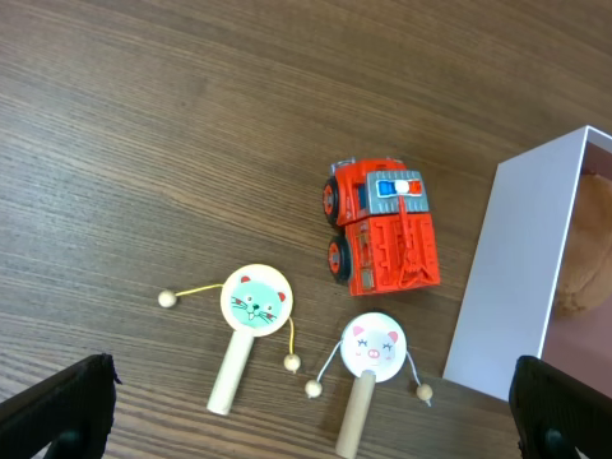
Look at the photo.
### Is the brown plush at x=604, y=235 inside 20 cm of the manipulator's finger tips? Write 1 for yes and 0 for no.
0

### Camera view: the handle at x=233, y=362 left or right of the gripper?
Left, judging by the image.

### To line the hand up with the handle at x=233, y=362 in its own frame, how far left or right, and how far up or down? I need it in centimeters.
It's 5 cm left and 13 cm down.

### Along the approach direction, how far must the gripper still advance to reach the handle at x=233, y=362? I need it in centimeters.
Roughly 14 cm.

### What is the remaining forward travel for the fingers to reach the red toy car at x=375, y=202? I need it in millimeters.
169 mm along the approach axis.

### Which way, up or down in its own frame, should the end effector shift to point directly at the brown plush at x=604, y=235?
Shift down.

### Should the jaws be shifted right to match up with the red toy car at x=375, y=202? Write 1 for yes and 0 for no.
1

